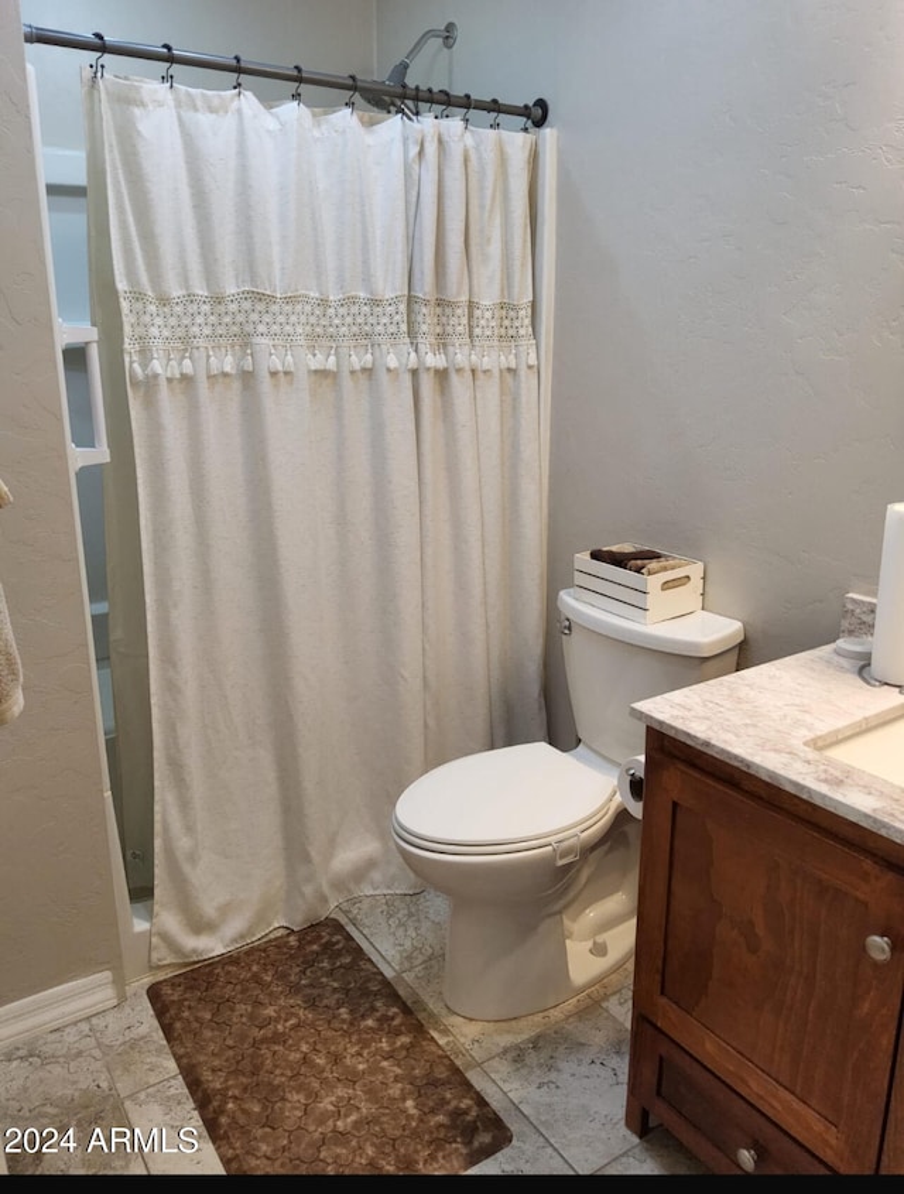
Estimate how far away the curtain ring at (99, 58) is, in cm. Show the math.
Edge pixels: (98, 32), (99, 79)
Physical span ≈ 8.6 cm
Span in pixels = √((99 − 98)² + (79 − 32)²) = 47 px
Focal length ≈ 930 px
Distance = focal length × physical span / span in pixels = 930 × 8.6 / 47 = 170.2 cm
